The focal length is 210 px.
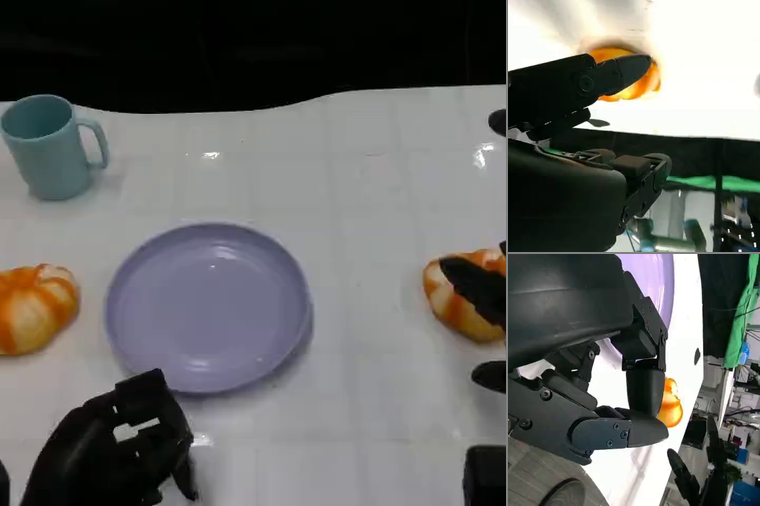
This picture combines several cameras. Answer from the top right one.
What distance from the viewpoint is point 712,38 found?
0.189 metres

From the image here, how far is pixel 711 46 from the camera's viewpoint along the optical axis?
19.8 centimetres

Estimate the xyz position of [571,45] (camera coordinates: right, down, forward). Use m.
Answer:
(-0.068, -0.087, 0.223)

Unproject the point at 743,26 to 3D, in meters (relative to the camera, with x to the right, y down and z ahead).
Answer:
(0.091, -0.083, 0.171)

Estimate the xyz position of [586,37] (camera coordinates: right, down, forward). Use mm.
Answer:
(-48, -90, 207)

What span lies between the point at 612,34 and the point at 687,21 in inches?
2.76

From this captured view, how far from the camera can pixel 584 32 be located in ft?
0.660

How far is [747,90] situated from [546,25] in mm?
244

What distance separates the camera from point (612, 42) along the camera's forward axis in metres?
0.209

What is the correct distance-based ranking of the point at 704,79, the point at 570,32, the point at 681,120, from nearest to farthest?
the point at 570,32, the point at 704,79, the point at 681,120

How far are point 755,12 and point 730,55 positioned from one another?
51 mm

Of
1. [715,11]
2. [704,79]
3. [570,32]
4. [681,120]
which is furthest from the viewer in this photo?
[681,120]

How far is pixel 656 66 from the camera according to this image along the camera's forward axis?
0.778ft

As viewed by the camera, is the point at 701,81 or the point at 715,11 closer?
the point at 715,11

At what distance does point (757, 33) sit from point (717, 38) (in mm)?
32

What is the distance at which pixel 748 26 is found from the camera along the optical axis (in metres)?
0.171

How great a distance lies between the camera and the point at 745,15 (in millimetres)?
160

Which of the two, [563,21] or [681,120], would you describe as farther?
[681,120]

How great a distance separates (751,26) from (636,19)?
0.312ft

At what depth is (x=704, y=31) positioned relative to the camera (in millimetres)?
181

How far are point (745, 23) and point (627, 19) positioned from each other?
98 mm

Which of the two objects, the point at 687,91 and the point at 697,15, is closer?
the point at 697,15

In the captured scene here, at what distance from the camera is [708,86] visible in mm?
268
